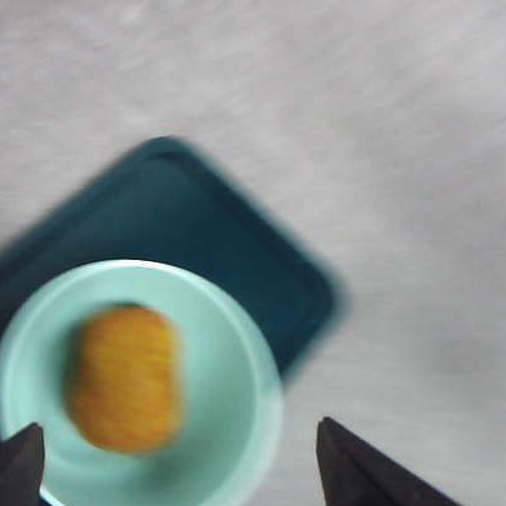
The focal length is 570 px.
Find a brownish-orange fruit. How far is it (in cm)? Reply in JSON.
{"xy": [124, 376], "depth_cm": 26.4}
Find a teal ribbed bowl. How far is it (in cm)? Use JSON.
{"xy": [225, 487], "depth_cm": 25.6}
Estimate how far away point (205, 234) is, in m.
0.355
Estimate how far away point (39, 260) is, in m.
0.324
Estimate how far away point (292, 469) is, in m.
0.315
